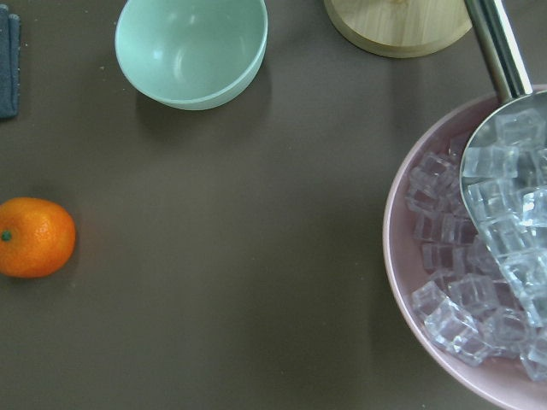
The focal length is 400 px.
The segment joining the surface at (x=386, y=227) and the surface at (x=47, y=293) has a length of 12.6 inches.
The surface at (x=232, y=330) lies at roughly 13.6 inches from the camera.
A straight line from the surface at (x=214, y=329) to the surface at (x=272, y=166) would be 6.1 inches long.
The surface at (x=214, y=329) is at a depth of 13.7 inches.
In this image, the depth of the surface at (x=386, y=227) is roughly 9.6 inches.
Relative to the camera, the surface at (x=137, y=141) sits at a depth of 15.3 inches.
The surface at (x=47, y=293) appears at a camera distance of 14.7 inches.
